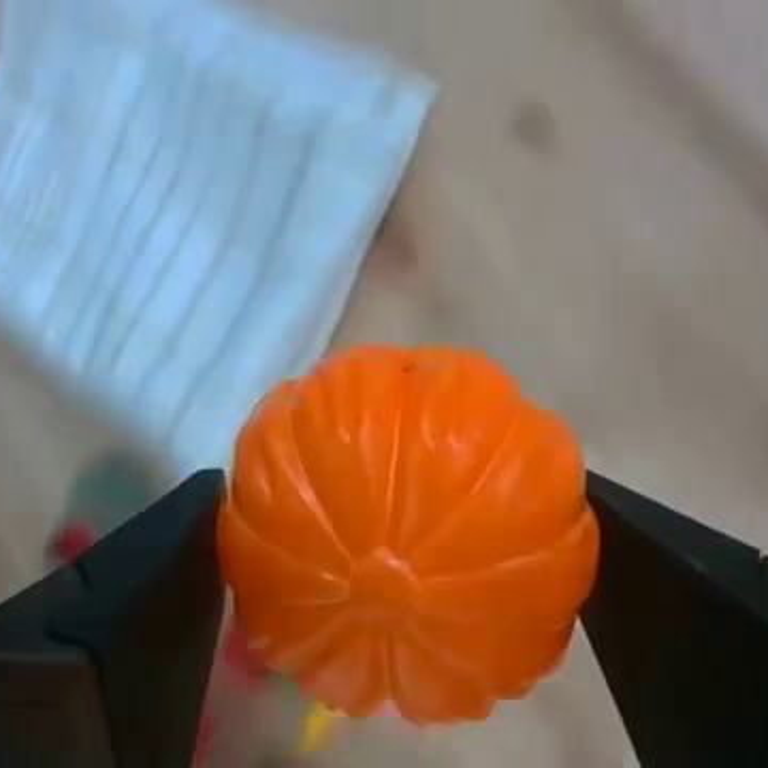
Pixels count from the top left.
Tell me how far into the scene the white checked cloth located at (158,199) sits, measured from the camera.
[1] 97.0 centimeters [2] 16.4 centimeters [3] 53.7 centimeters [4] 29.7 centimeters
4
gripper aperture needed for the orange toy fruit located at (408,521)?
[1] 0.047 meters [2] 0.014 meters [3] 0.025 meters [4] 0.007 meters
1
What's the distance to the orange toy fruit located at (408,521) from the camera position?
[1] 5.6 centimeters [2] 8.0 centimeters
2
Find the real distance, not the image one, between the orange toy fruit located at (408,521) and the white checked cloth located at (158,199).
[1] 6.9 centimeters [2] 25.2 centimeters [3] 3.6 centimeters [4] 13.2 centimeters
2
